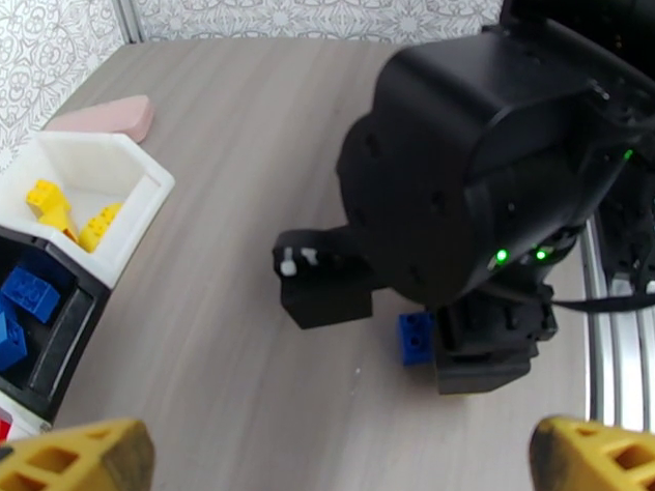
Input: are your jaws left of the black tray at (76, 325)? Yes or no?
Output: no
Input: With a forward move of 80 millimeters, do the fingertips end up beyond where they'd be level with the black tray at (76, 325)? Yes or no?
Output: no
